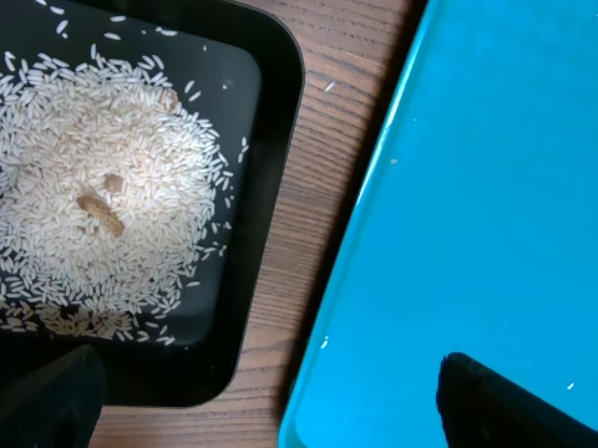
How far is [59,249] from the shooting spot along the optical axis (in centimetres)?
19.4

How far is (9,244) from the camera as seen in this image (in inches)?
7.43

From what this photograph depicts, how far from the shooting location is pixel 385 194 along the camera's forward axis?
24.1cm

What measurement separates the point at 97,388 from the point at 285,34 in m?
0.141

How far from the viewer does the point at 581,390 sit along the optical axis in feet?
1.106

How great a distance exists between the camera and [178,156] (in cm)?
19.8

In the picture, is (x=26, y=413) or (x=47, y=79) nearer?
(x=26, y=413)

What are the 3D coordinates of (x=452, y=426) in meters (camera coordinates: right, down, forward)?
(0.034, 0.045, 0.091)

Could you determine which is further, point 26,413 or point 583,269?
point 583,269

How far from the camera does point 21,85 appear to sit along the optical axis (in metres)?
0.172

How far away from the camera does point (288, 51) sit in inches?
6.68

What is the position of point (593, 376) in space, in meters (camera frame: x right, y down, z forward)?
(0.235, 0.122, 0.336)

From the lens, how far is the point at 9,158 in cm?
17.8

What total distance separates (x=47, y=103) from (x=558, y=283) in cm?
33.6

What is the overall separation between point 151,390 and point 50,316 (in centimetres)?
6.6

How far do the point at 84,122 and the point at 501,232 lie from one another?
0.832 feet

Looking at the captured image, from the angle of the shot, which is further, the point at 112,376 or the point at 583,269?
the point at 583,269

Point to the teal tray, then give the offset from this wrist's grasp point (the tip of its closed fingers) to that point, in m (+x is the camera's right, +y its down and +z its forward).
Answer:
[496,187], offset (0.130, -0.057, 0.166)
